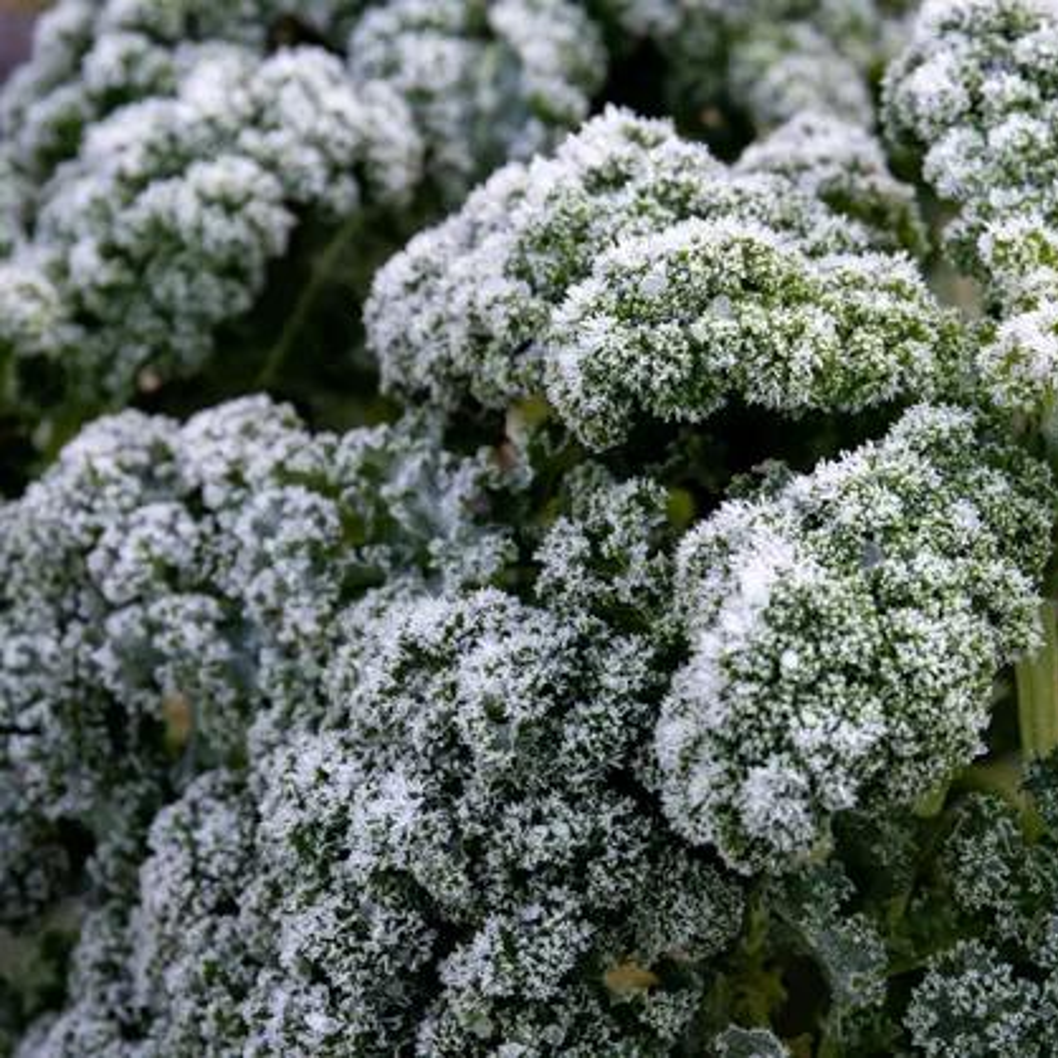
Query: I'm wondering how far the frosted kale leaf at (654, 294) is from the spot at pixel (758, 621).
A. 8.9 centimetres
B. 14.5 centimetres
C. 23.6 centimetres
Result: A
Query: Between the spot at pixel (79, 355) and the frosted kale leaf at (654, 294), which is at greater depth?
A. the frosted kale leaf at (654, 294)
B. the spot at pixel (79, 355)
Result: B
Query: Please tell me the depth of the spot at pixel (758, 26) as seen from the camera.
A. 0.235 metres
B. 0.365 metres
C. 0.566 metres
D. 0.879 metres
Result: D
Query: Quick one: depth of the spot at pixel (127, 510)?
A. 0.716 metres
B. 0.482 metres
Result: A
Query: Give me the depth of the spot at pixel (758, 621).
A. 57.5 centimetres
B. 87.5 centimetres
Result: A
